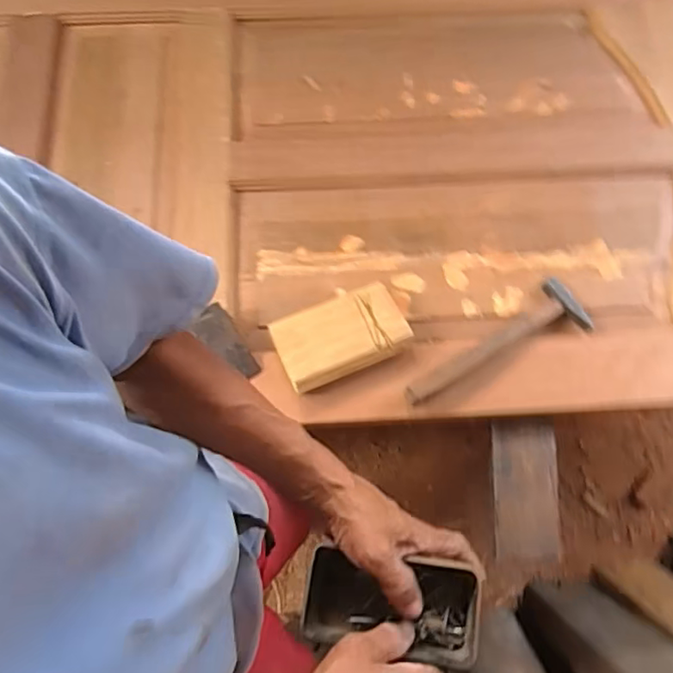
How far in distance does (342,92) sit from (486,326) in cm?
45.3

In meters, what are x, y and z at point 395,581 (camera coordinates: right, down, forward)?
(0.046, 0.193, 0.462)

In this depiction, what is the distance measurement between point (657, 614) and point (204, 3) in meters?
1.36

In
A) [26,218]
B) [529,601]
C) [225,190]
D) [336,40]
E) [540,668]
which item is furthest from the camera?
[529,601]

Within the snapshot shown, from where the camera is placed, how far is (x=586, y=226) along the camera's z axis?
0.88 meters

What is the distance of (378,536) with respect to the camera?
47.1 cm

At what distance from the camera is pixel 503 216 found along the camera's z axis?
886mm

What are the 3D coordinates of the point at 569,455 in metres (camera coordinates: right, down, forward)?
(0.567, 0.290, 1.432)

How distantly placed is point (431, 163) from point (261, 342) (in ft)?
1.25

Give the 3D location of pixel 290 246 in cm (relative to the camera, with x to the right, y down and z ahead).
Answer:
(-6.7, -13.1, 85.7)

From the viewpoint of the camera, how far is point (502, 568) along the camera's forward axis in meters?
1.34

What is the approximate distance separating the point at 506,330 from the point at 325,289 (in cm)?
25.8

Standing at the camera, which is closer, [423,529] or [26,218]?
[26,218]

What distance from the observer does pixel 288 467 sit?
1.651 feet

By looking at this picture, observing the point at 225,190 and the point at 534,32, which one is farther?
the point at 534,32

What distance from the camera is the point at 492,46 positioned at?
1015 millimetres

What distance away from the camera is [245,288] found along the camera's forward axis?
83.3 cm

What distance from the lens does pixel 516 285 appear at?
84.3cm

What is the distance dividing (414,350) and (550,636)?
0.74 meters

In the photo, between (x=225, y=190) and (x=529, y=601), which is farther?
(x=529, y=601)

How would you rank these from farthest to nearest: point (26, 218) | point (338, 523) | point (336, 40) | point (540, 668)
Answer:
point (540, 668), point (336, 40), point (338, 523), point (26, 218)

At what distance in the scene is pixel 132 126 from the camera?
0.93m

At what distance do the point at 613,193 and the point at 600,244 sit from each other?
3.85 inches
